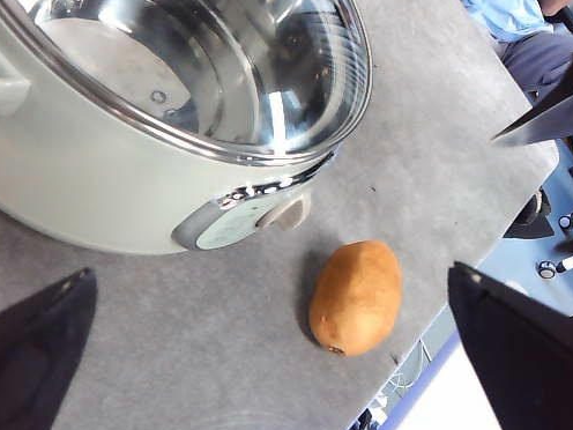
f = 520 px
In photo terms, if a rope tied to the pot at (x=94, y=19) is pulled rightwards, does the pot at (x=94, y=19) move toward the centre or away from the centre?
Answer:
toward the centre
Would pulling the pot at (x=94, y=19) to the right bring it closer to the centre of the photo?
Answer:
yes
